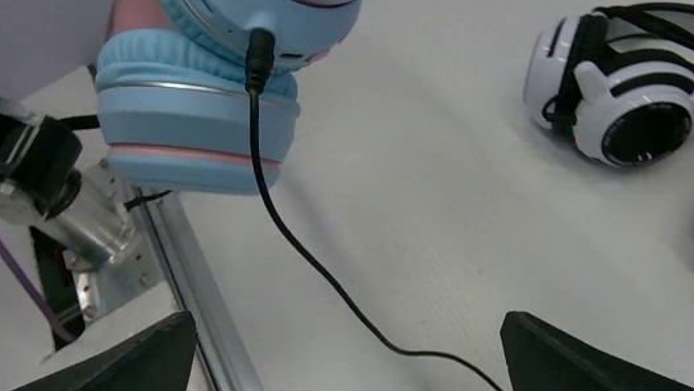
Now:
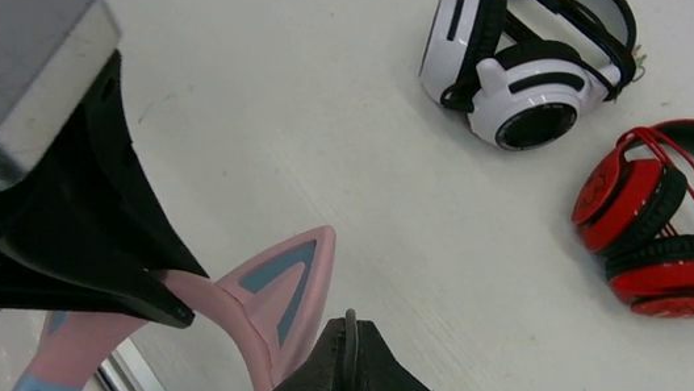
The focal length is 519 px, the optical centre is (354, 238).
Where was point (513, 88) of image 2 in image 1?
[615, 92]
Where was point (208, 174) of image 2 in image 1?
[326, 194]
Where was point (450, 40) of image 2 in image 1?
[549, 57]
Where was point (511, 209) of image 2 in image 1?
[627, 228]
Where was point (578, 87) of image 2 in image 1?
[690, 90]
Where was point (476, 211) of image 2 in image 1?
[586, 229]
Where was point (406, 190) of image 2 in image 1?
[511, 208]
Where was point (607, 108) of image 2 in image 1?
out of view
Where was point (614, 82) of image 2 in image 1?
out of view
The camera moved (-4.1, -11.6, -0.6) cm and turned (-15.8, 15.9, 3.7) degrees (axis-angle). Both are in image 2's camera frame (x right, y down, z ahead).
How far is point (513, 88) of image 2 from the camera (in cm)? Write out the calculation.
In image 1: (615, 92)
Lens distortion: small
Corrected for the turn = (615, 92) rotated by (15.8, -15.9, -3.7) degrees = (458, -70)
Shift in y = -70 − 88 = -158 px
Pixels from centre = -70 − 238 = -308 px
Depth = (focal length × move down − pixels from centre × move ahead) / shift = (519 × (-11.6) − (-308) × (-0.6)) / (-158) = (-6020.4 − 184.8) / (-158) = -6205.2 / (-158) = 39.3 cm
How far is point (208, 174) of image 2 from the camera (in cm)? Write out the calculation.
In image 1: (326, 194)
Lens distortion: small
Corrected for the turn = (326, 194) rotated by (15.8, -15.9, -3.7) degrees = (159, 42)
Shift in y = 42 − 174 = -132 px
Pixels from centre = 42 − 238 = -196 px
Depth = (focal length × move down − pixels from centre × move ahead) / shift = (519 × (-11.6) − (-196) × (-0.6)) / (-132) = (-6020.4 − 117.6) / (-132) = -6138 / (-132) = 46.5 cm
